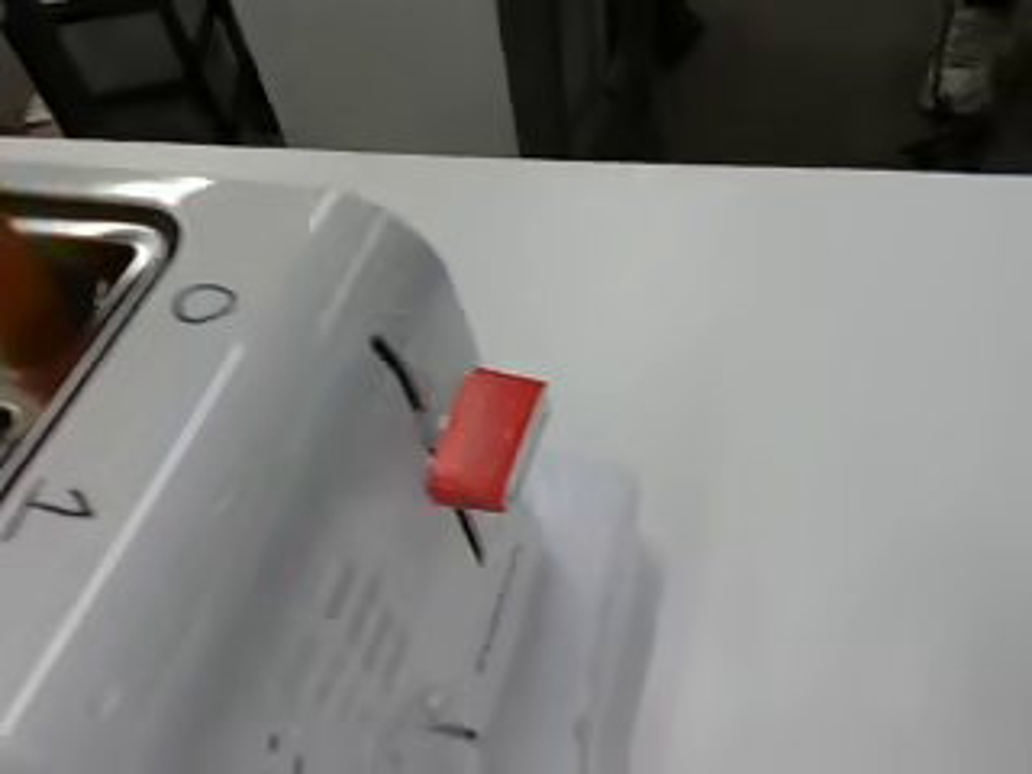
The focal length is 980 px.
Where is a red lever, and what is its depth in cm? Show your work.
Position in the image: (488, 443)
Edge pixels: (461, 508), (514, 376)
Apparent span = √((514 − 461)² + (508 − 376)²) = 142 px
True span ≈ 3.6 cm
Depth = focal length × true span / apparent span = 980 × 3.6 / 142 = 24.8 cm
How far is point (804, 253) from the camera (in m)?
0.49
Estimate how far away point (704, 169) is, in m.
0.54
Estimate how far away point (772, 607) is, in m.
0.38
